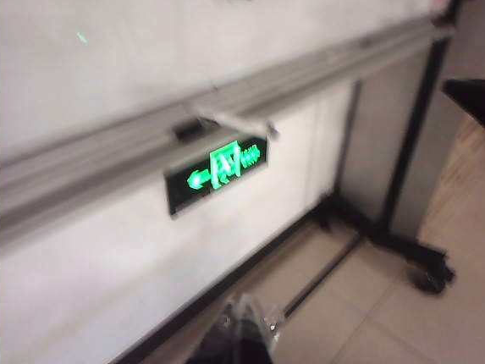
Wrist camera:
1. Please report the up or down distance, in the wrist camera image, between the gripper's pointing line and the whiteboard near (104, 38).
0.4 cm up.
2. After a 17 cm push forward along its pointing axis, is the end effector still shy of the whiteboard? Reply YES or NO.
YES.
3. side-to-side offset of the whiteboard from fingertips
15.4 cm left.
